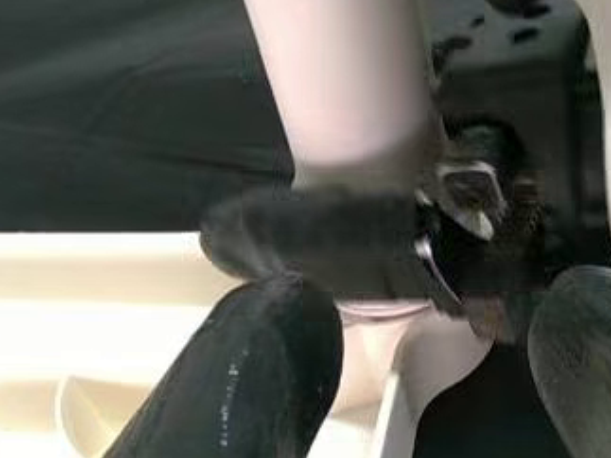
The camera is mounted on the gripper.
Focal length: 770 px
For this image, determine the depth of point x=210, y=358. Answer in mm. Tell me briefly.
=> About 74 mm from the camera.
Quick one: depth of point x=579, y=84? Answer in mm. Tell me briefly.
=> Roughly 136 mm from the viewpoint.
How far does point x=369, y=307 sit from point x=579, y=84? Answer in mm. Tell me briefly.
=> Close to 68 mm.
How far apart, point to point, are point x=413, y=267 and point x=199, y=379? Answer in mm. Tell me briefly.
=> approx 90 mm
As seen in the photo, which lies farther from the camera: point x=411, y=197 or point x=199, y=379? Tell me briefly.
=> point x=411, y=197
